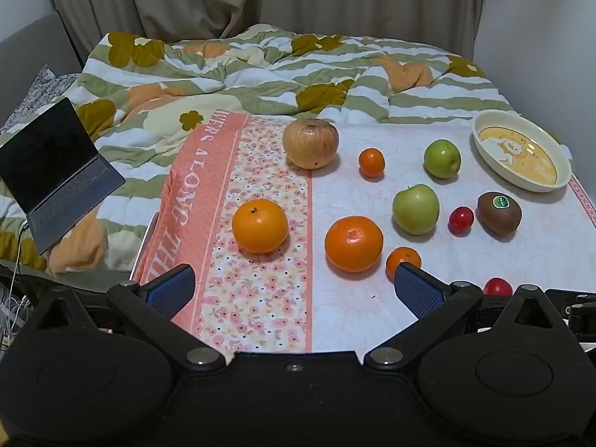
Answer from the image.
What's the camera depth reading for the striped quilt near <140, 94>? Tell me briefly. 88.5 cm.
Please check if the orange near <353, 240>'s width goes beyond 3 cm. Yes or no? yes
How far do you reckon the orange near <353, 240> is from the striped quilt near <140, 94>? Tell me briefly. Looks like 89.4 cm.
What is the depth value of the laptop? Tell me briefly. 68.0 cm.
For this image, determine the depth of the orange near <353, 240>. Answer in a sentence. Its depth is about 29.2 cm.
